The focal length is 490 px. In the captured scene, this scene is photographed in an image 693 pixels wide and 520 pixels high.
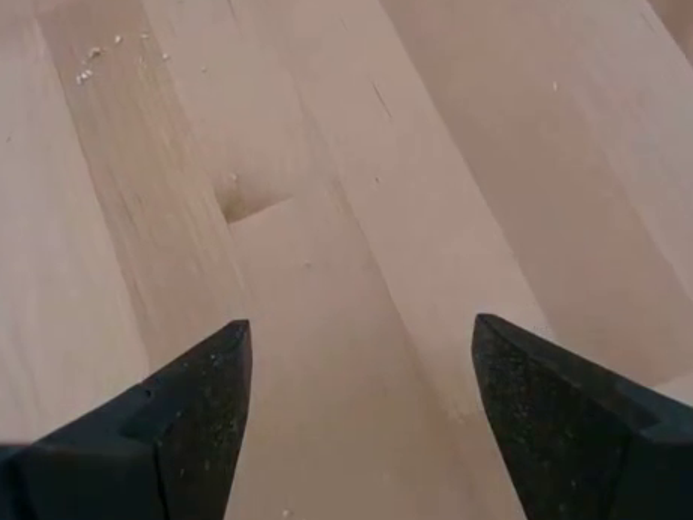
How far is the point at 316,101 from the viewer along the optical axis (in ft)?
0.654

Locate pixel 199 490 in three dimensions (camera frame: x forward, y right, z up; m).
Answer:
(0.072, -0.022, -0.035)

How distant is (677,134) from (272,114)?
0.154 meters

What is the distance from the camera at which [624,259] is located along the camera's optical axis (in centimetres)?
17.9

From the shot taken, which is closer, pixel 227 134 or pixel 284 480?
pixel 284 480

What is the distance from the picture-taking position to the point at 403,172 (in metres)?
0.191

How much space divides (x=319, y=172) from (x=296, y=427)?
0.320ft

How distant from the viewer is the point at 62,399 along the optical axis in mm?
182

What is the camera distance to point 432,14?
0.669 ft

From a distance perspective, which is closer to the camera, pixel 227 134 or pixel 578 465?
pixel 578 465

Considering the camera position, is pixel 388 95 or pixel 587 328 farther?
pixel 388 95

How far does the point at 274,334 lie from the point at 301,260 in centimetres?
3.0

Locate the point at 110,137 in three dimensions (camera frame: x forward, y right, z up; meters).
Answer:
(0.202, -0.102, 0.053)

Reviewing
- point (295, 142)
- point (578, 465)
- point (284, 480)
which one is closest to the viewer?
point (578, 465)

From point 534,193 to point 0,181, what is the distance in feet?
0.728

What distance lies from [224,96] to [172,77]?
27 mm

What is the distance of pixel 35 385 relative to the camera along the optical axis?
7.22 inches

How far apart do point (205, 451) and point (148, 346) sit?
0.123 meters

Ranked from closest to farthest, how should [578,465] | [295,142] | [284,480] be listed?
[578,465], [284,480], [295,142]

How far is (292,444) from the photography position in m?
0.174

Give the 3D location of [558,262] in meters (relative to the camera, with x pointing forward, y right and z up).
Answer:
(0.181, 0.076, -0.001)

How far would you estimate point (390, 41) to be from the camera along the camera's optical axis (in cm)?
20.3

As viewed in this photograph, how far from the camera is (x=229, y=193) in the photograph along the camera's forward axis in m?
0.194
